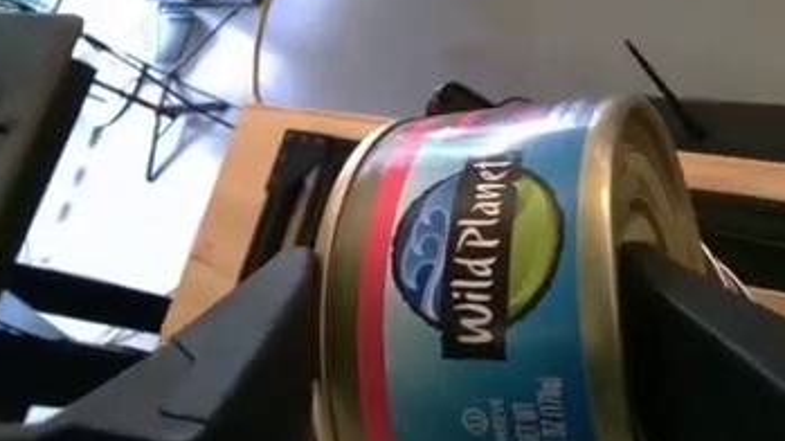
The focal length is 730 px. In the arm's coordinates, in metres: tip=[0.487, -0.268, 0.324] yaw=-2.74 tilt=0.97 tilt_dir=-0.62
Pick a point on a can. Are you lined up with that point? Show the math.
Can: at (477, 433)
Where the gripper would land if it went straight down: (476, 278)
Gap right in the picture ≈ 0.006 m
Gap up in the picture ≈ -0.022 m
Picture right, in the arm's axes = (cos(yaw), sin(yaw)) = (cos(-2.74), sin(-2.74)) = (-0.920, -0.391)
Picture up, in the arm's axes = (-sin(yaw), cos(yaw)) = (0.391, -0.920)
Move = gap right * picture right + gap up * picture up = 0.006 * (-0.920, -0.391) + (-0.022) * (0.391, -0.920) = (-0.014, 0.018) m
Goal = tip + move = (0.487, -0.268) + (-0.014, 0.018) = (0.473, -0.250) m
Distance to move = sqrt((-0.014)^2 + 0.018^2) = 0.023 m
Lined up (within 0.02 m)? 0.023 >= 0.02, so no
